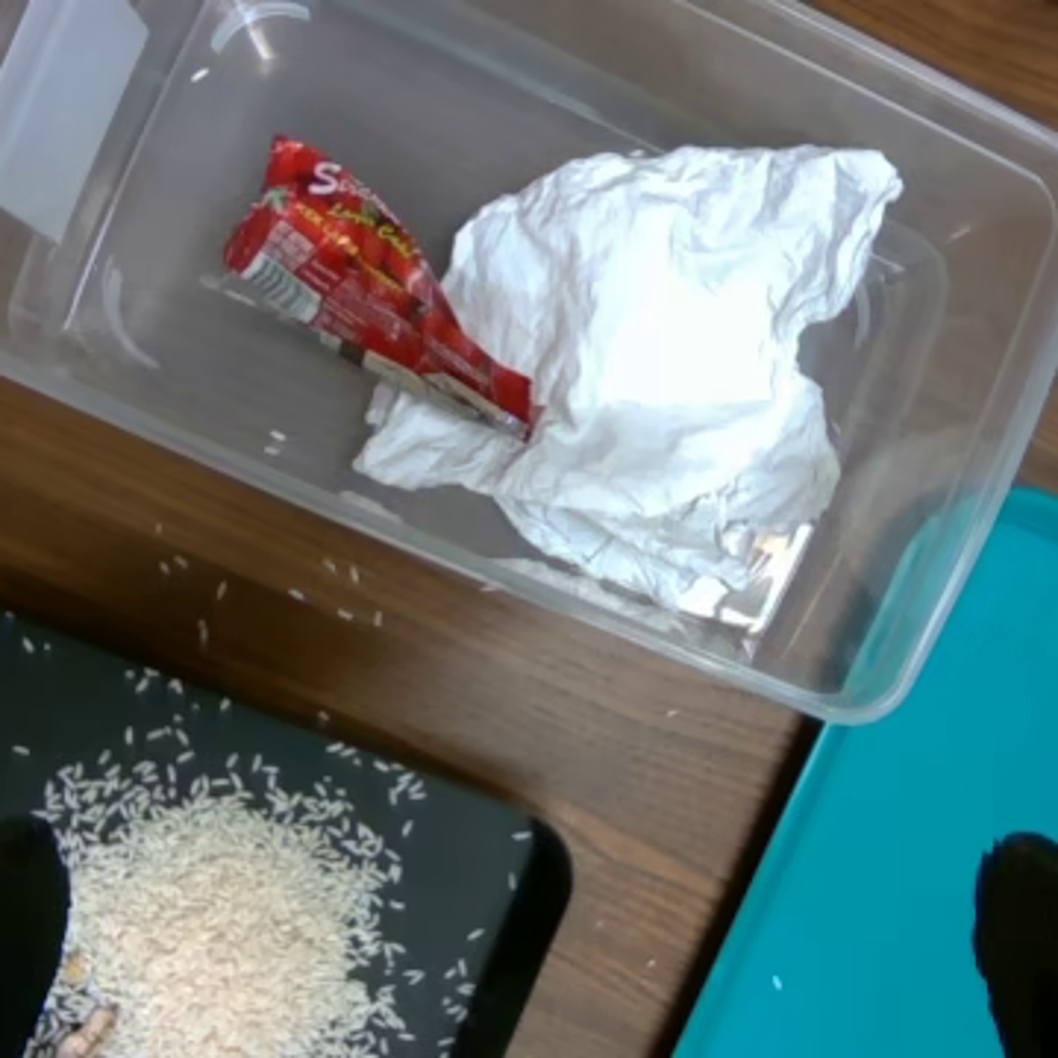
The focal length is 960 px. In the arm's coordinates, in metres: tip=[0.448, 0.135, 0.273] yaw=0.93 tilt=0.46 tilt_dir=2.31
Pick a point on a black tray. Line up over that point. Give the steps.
Black tray: at (48, 700)
Going straight down, the gripper lands at: (459, 613)
Error right in the image ≈ -0.155 m
Error up in the image ≈ -0.033 m
Image right, in the arm's axes = (cos(yaw), sin(yaw)) = (cos(0.93), sin(0.93)) = (0.598, 0.802)
Image up, in the arm's axes = (-sin(yaw), cos(yaw)) = (-0.802, 0.598)
Move = error right × image right + error up × image up = -0.155 × (0.598, 0.802) + (-0.033) × (-0.802, 0.598) = (-0.066, -0.144) m
Goal = tip + move = (0.448, 0.135) + (-0.066, -0.144) = (0.382, -0.009) m
Distance to move = √((-0.066)² + (-0.144)²) = 0.158 m
Lined up already (within 0.02 m)? 0.158 ≥ 0.02, so no
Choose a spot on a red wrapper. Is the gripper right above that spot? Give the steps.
Red wrapper: at (324, 254)
Going straight down, the gripper lands at: (459, 613)
Error right in the image ≈ -0.050 m
Error up in the image ≈ 0.131 m
Image right, in the arm's axes = (cos(yaw), sin(yaw)) = (cos(0.93), sin(0.93)) = (0.598, 0.802)
Image up, in the arm's axes = (-sin(yaw), cos(yaw)) = (-0.802, 0.598)
Move = error right × image right + error up × image up = -0.050 × (0.598, 0.802) + 0.131 × (-0.802, 0.598) = (-0.135, 0.038) m
Goal = tip + move = (0.448, 0.135) + (-0.135, 0.038) = (0.313, 0.173) m
Distance to move = √((-0.135)² + 0.038²) = 0.140 m
Lined up (within 0.02 m)? 0.140 ≥ 0.02, so no
